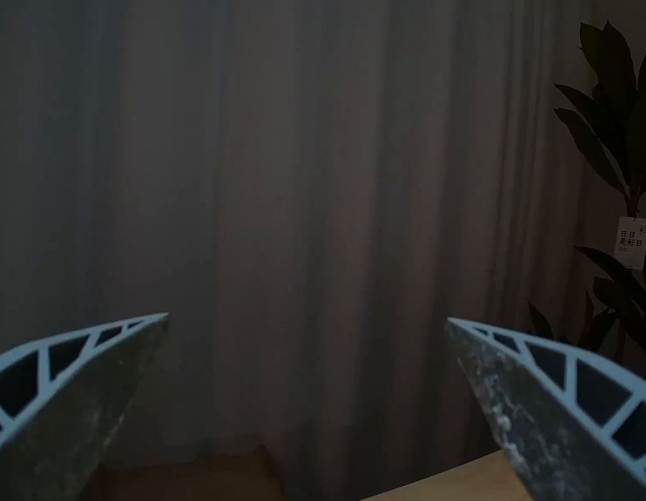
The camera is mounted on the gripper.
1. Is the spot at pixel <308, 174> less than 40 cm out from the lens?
no
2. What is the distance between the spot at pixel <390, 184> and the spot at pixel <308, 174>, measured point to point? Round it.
0.21 m
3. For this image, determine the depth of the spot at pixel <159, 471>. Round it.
0.91 m
